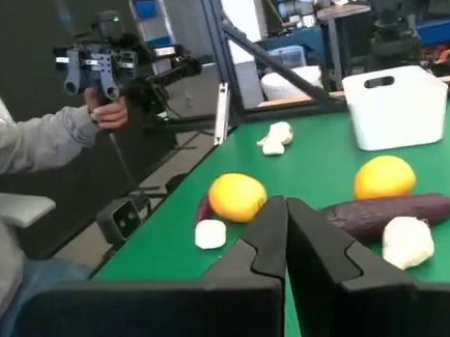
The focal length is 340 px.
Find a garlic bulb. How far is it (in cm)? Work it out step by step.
Location: (408, 245)
Endpoints: (408, 217), (408, 267)
Size in the image = 267 - 217 = 50 px
Actual size ≈ 4.2 cm
Distance from the camera = focal length * actual size / size in the image = 340 * 4.2 / 50 = 28.6 cm
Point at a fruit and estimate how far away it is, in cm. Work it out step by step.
Location: (385, 179)
Endpoints: (355, 179), (414, 173)
Size in the image = sqrt((414 - 355)^2 + (179 - 173)^2) = 59 px
Actual size ≈ 6.3 cm
Distance from the camera = focal length * actual size / size in the image = 340 * 6.3 / 59 = 36.3 cm
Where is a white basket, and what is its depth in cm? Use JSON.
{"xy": [396, 109], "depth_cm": 48.1}
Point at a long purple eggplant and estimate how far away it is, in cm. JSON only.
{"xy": [362, 217], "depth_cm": 31.8}
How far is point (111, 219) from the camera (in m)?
0.417
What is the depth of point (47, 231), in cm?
208.9
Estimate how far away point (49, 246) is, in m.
2.096
